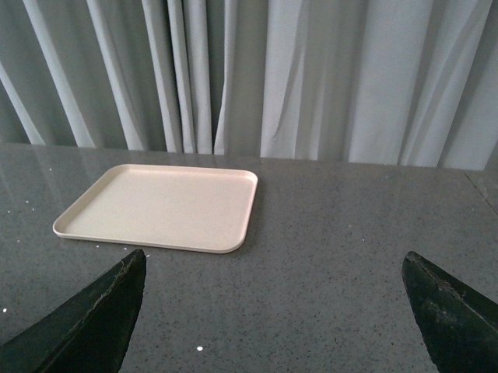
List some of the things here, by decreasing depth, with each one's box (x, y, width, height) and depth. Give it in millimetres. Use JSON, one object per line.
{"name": "grey curtain", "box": [0, 0, 498, 169], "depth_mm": 533}
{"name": "beige rectangular tray", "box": [53, 165, 205, 88], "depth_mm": 531}

